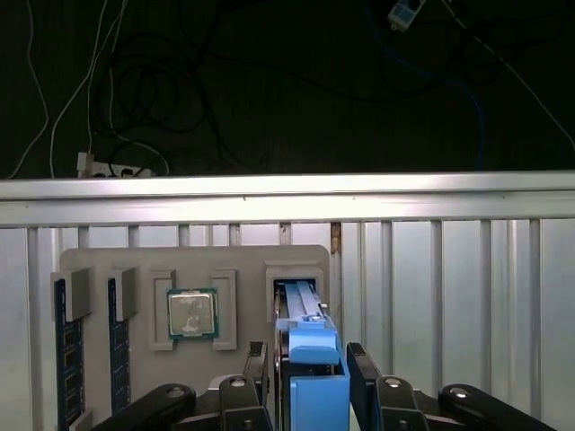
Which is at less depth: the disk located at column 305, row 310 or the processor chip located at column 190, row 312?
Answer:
I'd say the disk.
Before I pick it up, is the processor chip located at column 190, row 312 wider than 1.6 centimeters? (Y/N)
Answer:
Y
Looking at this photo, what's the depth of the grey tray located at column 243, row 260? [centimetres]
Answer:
27.0 centimeters from the camera.
